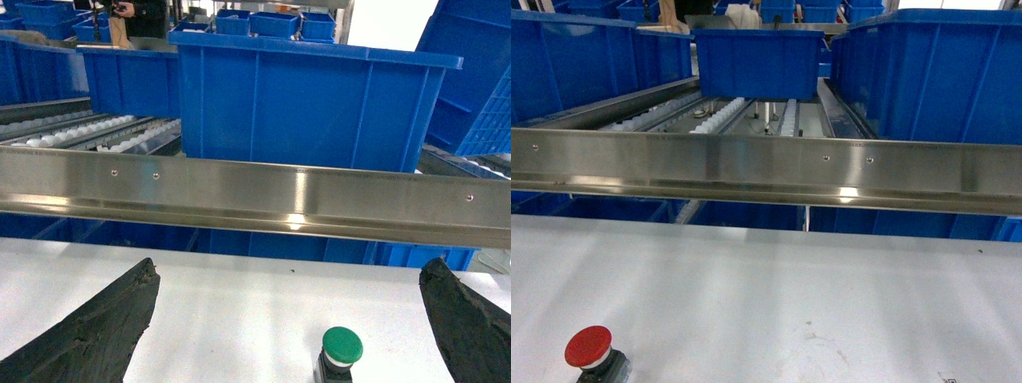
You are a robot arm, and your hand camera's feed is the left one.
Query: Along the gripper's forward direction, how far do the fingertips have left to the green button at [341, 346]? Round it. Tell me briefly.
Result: The approach depth from the fingertips to the green button at [341, 346] is about 0.11 meters.
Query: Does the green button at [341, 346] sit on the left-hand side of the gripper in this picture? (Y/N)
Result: N
